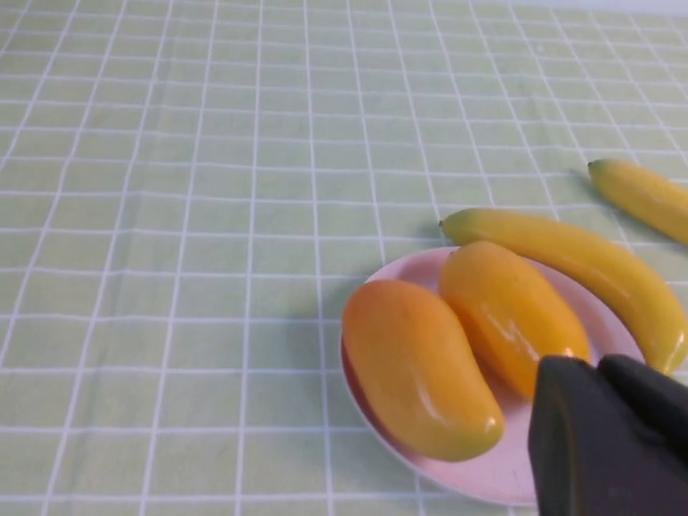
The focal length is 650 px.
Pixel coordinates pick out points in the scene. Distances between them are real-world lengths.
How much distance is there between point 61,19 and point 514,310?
1.830 feet

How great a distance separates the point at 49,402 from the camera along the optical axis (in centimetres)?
37.0

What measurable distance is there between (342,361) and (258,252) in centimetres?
12.3

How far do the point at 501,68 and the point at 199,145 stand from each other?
321 millimetres

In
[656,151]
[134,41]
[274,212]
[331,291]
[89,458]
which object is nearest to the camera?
[89,458]

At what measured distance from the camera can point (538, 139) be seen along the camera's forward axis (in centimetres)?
58.3

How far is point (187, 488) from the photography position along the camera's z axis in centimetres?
34.2

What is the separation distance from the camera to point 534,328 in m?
0.354

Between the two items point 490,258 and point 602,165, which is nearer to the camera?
point 490,258

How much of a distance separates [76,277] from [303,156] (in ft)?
0.675

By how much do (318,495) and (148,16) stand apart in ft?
1.776

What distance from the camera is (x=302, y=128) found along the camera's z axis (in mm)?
568

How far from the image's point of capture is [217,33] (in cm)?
66.8

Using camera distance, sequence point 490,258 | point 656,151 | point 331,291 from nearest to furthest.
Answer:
point 490,258
point 331,291
point 656,151

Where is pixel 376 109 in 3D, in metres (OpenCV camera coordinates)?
(0.034, -0.145, 0.596)

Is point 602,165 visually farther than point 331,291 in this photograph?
Yes

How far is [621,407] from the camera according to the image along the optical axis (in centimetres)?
9.0

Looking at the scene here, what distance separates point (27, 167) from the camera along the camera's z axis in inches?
19.89

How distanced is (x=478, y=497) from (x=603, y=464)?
28.5cm

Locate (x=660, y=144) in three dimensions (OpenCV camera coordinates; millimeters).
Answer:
(289, -110, 591)

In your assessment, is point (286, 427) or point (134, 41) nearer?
point (286, 427)

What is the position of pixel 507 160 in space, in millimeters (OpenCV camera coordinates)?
(144, -91, 558)

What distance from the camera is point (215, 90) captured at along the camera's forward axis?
597mm
